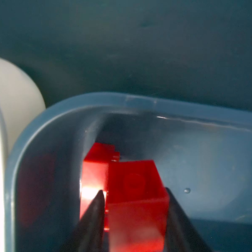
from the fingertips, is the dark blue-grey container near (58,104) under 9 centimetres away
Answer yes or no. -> yes
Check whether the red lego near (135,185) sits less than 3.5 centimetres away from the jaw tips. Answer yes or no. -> yes
